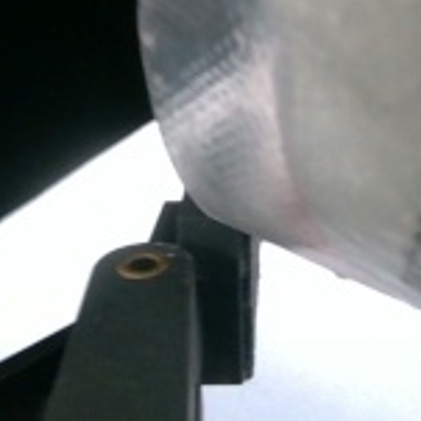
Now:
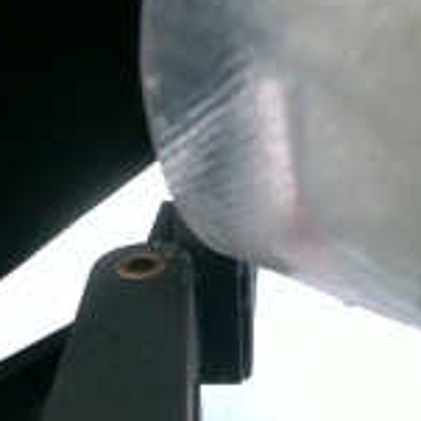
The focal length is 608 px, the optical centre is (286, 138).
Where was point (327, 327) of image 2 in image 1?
[343, 286]
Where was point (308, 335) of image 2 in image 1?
[322, 293]
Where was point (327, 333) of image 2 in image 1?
[342, 292]
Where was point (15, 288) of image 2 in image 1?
[23, 224]
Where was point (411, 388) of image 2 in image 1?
out of view
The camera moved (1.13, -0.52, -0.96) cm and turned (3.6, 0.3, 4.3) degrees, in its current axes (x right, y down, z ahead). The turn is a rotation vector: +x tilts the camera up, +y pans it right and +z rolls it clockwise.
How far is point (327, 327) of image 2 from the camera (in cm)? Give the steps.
In image 1: (343, 286)
Lens distortion: small
With the camera's turn undone = (343, 286) rotated by (-3.6, -0.3, -4.3) degrees = (353, 322)
Parallax in x = 353 - 327 = 26 px
Pixels from centre = 353 - 286 = 67 px
Depth = (focal length · move right - pixels from centre · move ahead) / parallax = (608 · 1.13 - 67 · (-0.96)) / 26 = (687.04 - (-64.32)) / 26 = 751.36 / 26 = 28.9 cm
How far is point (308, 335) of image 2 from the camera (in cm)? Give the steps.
In image 1: (322, 293)
Lens distortion: small
With the camera's turn undone = (322, 293) rotated by (-3.6, -0.3, -4.3) degrees = (333, 331)
Parallax in x = 333 - 308 = 25 px
Pixels from centre = 333 - 286 = 47 px
Depth = (focal length · move right - pixels from centre · move ahead) / parallax = (608 · 1.13 - 47 · (-0.96)) / 25 = (687.04 - (-45.12)) / 25 = 732.16 / 25 = 29.3 cm
